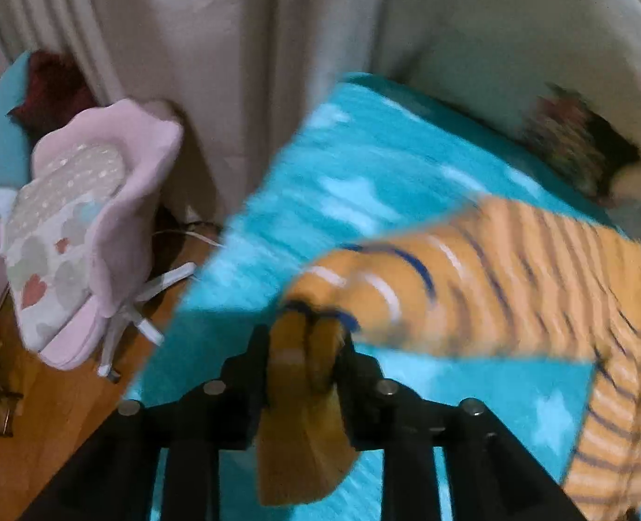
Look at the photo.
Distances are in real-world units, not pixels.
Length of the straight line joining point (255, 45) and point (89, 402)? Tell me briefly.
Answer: Approximately 107.6 centimetres.
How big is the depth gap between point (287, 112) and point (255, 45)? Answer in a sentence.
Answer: It's 7.8 centimetres farther away.
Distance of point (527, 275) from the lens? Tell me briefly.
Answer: Depth: 18.3 centimetres.
